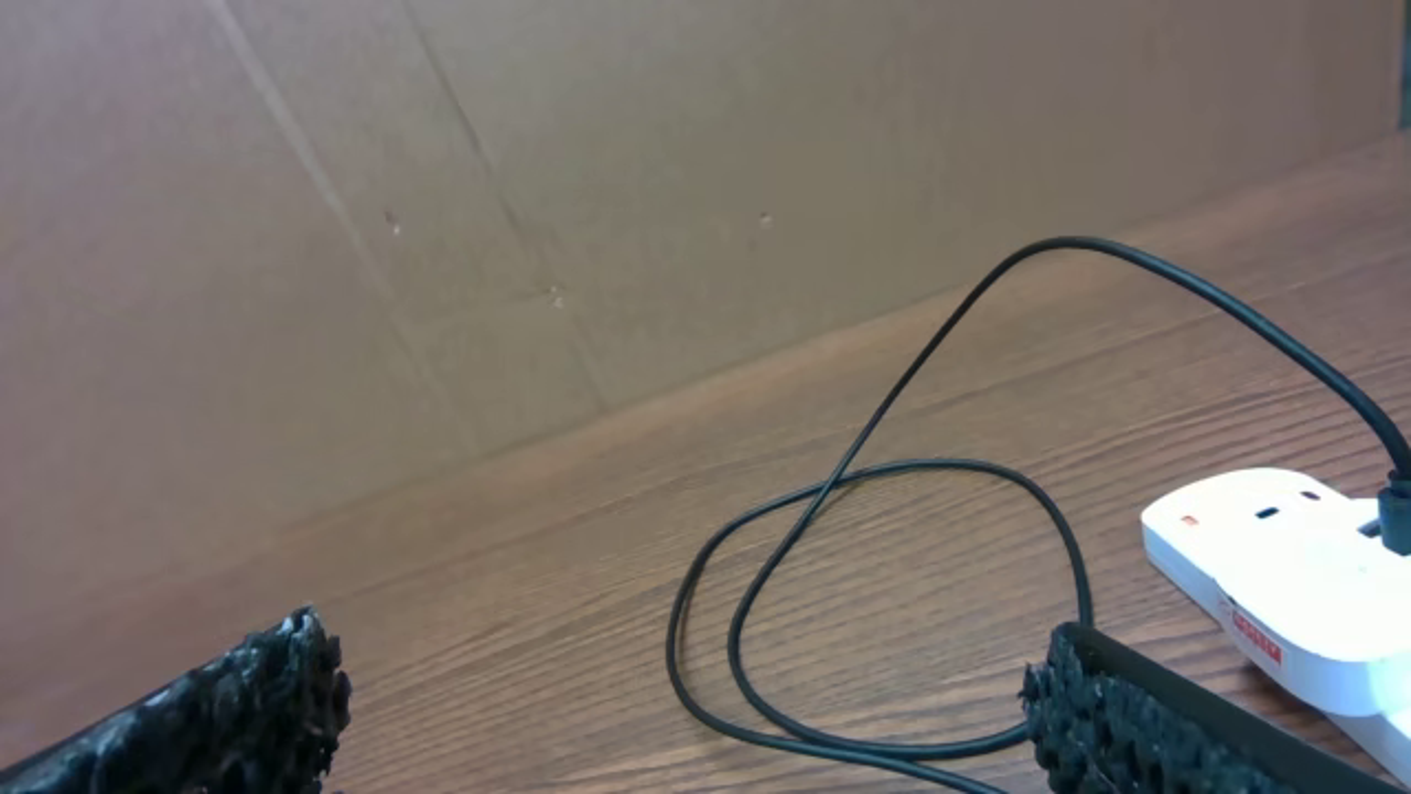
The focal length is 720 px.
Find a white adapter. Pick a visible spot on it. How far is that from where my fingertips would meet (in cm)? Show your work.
Where the fingertips would meet: at (697, 656), depth ≈ 9.5 cm
White adapter: at (1237, 543), depth ≈ 26.2 cm
Ahead = object depth - fingertip depth = 26.2 - 9.5 = 16.7 cm
Right of the fingertips ≈ 20.0 cm
Down from the fingertips ≈ 2.1 cm
Total distance = sqrt(ahead^2 + right^2 + down^2) = sqrt(16.7^2 + 20.0^2 + 2.1^2) = 26.1 cm
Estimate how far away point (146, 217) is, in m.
0.608
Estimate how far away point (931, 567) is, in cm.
34.7
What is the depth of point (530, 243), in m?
0.609
